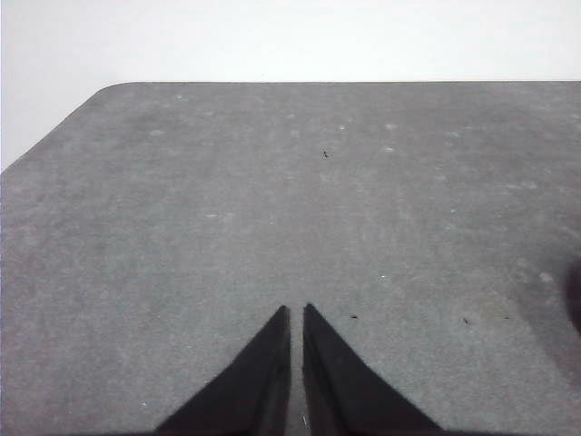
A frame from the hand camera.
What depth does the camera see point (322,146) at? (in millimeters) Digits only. 494
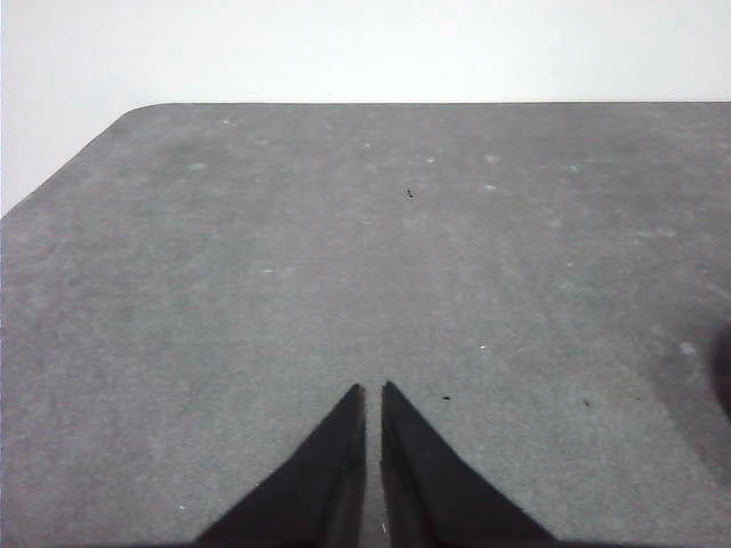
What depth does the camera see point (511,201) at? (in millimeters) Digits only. 465
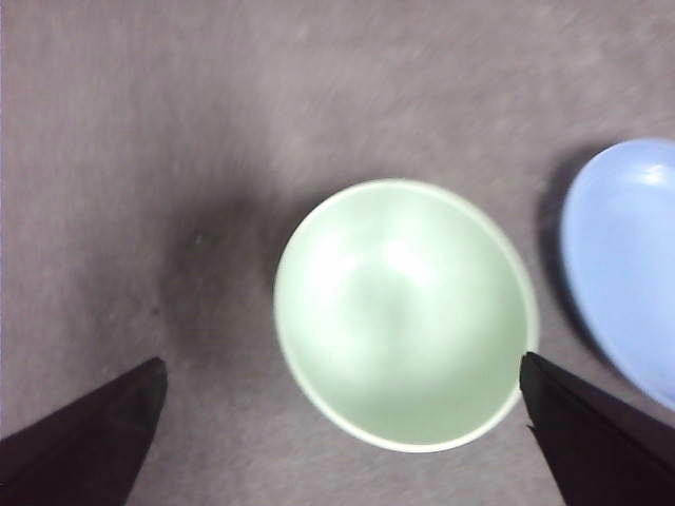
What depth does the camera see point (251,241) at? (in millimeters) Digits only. 289
